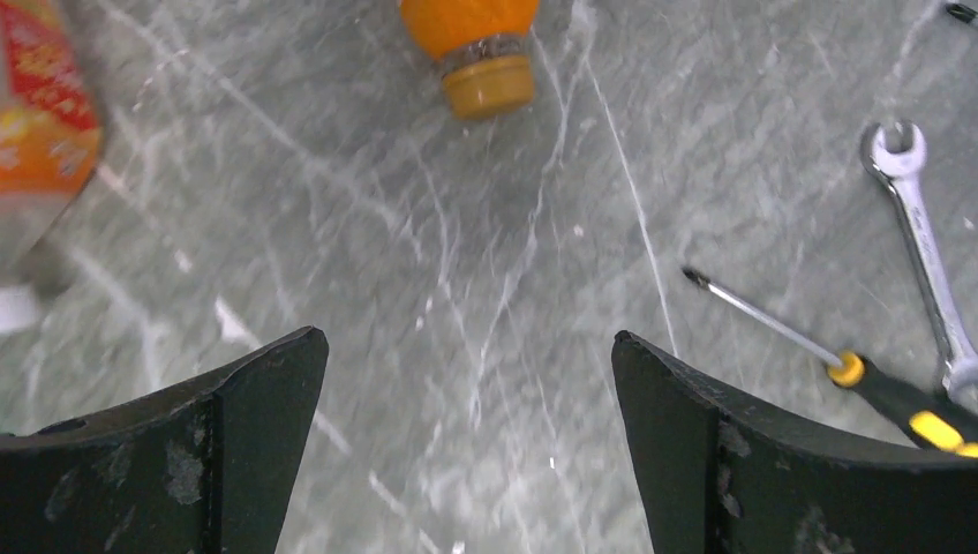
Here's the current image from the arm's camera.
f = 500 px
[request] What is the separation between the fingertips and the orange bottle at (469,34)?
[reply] 13.1cm
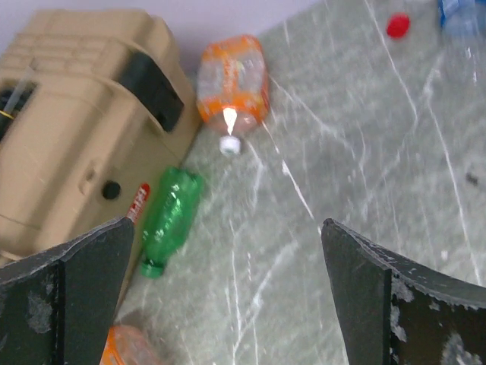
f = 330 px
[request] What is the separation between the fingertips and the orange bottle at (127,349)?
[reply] 33.2cm
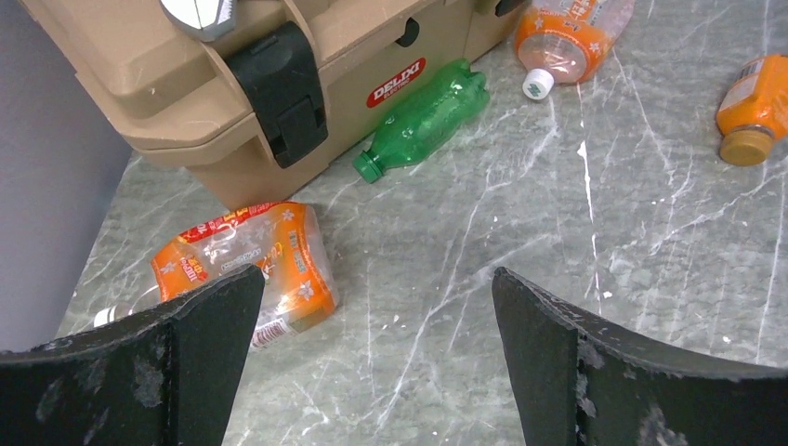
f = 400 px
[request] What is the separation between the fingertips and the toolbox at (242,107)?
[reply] 15.7cm
